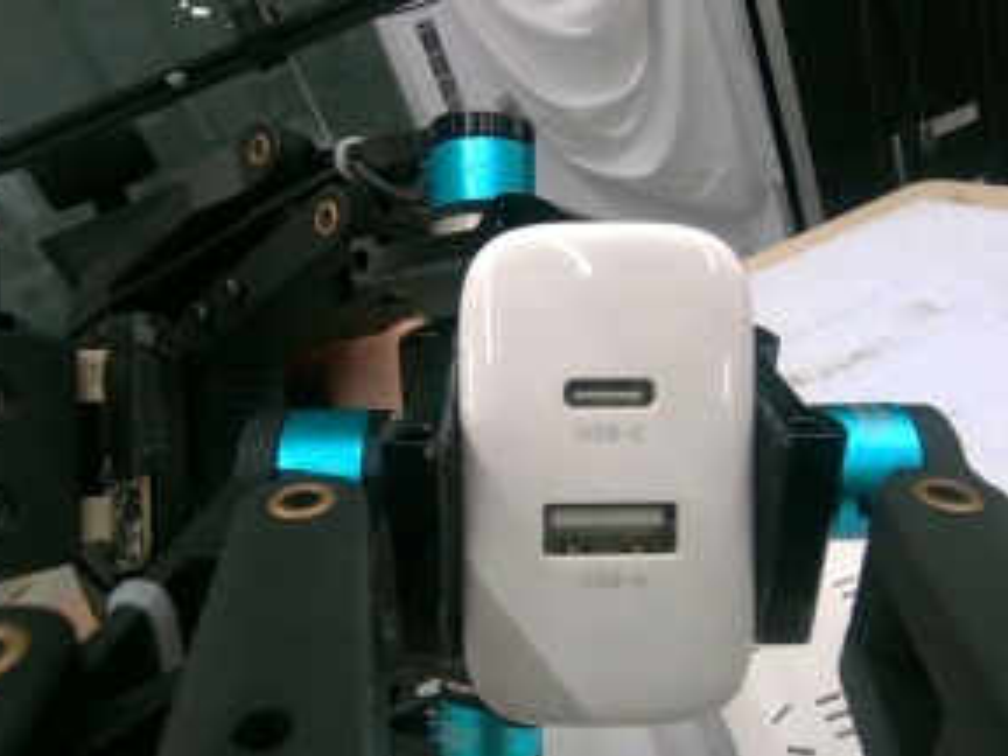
What's the real length of the charger, longest dimension?
a) 8.9 centimetres b) 3.5 centimetres c) 5.6 centimetres d) 14.2 centimetres
c) 5.6 centimetres
